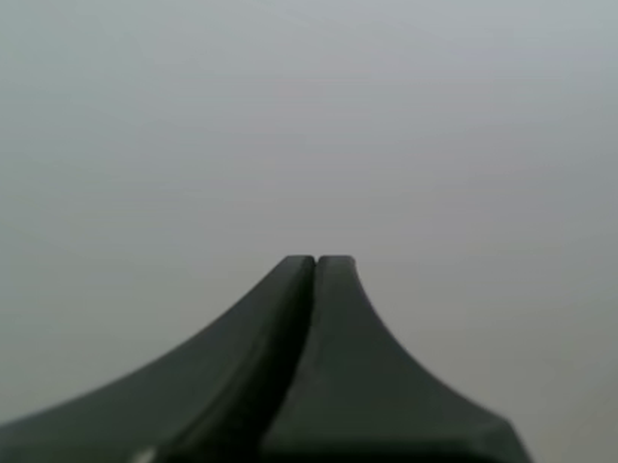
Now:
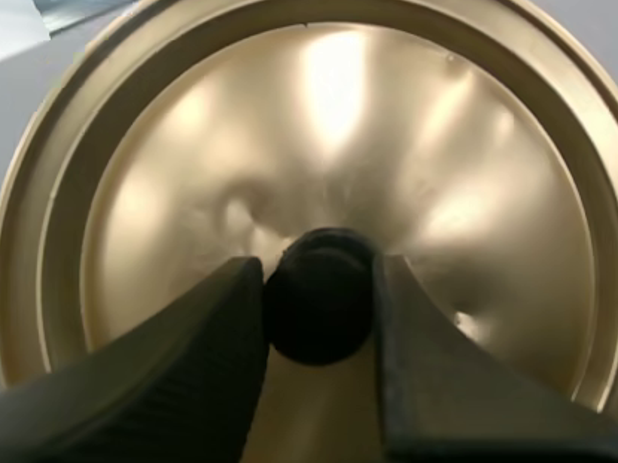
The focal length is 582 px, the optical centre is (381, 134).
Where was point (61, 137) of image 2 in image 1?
out of view
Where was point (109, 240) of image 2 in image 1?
out of view
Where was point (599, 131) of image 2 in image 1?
out of view
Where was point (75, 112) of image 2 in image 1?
out of view
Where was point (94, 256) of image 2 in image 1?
out of view
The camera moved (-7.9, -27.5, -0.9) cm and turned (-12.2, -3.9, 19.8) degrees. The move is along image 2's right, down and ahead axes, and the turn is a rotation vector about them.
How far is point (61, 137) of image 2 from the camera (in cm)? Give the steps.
Same point in image 1: out of view, so can't triangulate
Depth by eye ≈ 15.2 cm
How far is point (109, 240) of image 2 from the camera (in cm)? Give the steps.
Same point in image 1: out of view, so can't triangulate
Depth by eye ≈ 15.7 cm
